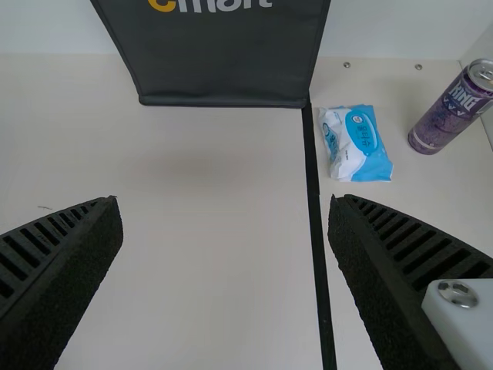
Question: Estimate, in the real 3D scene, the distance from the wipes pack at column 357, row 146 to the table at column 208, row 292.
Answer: It comes to 29.7cm.

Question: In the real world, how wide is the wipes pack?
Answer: Looks like 8.4cm.

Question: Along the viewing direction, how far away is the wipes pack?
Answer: 44.3cm or so.

